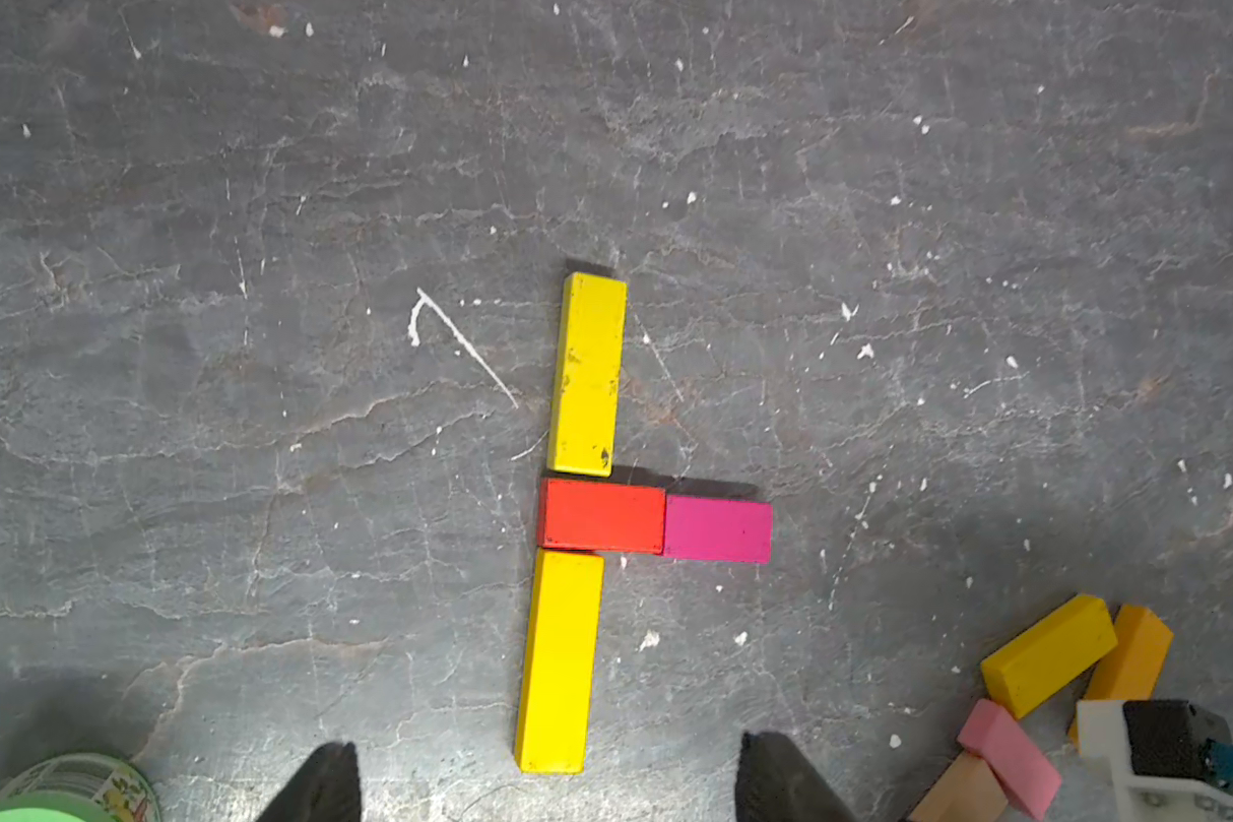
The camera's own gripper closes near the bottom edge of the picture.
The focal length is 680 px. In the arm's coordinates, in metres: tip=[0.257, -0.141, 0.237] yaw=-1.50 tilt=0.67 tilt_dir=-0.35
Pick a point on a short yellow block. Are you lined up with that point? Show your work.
Short yellow block: at (1047, 655)
Going straight down, the gripper lands at: (397, 592)
Offset right in the picture: about 0.362 m
Offset up in the picture: about -0.046 m
Picture right, in the arm's axes = (cos(yaw), sin(yaw)) = (cos(-1.50), sin(-1.50)) = (0.071, -0.997)
Picture up, in the arm's axes = (-sin(yaw), cos(yaw)) = (0.997, 0.071)
Move = offset right * picture right + offset up * picture up = 0.362 * (0.071, -0.997) + (-0.046) * (0.997, 0.071) = (-0.020, -0.364) m
New position = tip + move = (0.257, -0.141) + (-0.020, -0.364) = (0.237, -0.505) m
Length of the move = sqrt((-0.020)^2 + (-0.364)^2) = 0.365 m
Lined up (within 0.02 m)? 0.365 >= 0.02, so no
